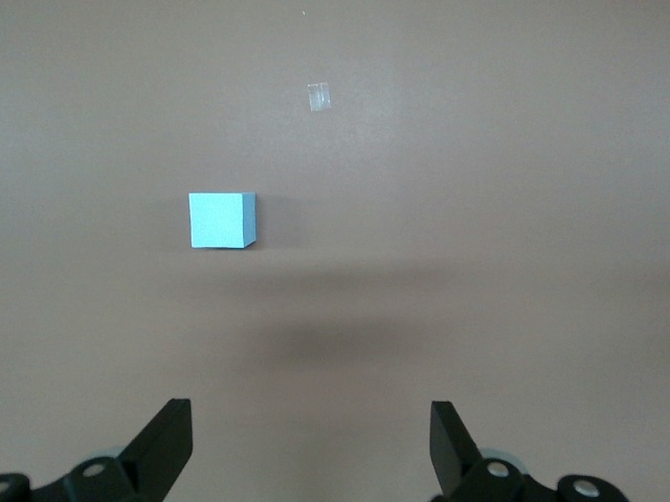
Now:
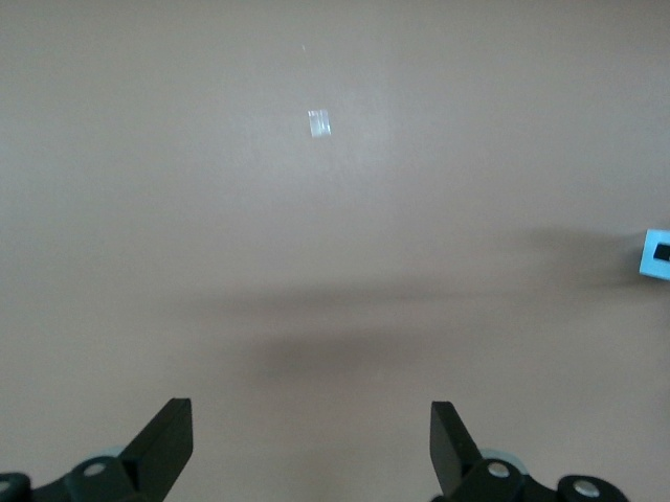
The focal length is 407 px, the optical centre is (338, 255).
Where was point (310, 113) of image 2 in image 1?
[309, 86]
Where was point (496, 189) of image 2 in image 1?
[508, 172]
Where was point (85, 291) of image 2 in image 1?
[73, 269]
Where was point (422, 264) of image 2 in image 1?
[425, 250]
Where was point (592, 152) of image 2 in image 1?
[615, 133]
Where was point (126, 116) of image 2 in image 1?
[114, 85]
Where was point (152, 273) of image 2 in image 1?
[141, 252]
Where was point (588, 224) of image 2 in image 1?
[607, 212]
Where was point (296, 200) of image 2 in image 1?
[293, 179]
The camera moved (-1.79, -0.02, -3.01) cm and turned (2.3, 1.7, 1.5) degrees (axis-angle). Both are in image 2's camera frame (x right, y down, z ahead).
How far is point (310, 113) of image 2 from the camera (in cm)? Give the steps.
Same point in image 1: (309, 86)
Lens distortion: small
Without the rotation = (309, 86) rotated by (-2.3, -1.7, -1.5) degrees = (293, 105)
Disparity in x = 293 - 310 = -17 px
Pixels from centre = 293 - 338 = -45 px
Depth = (focal length * move right - pixels from centre * move ahead) / disparity = (407 * (-1.79) - (-45) * (-3.01)) / (-17) = (-728.53 - 135.45) / (-17) = -863.98 / (-17) = 50.8 cm
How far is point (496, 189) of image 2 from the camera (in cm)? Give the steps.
Same point in image 1: (508, 172)
Lens distortion: small
Without the rotation = (508, 172) rotated by (-2.3, -1.7, -1.5) degrees = (491, 186)
Disparity in x = 491 - 496 = -5 px, too small to triangulate
Depth ~ 53.7 cm
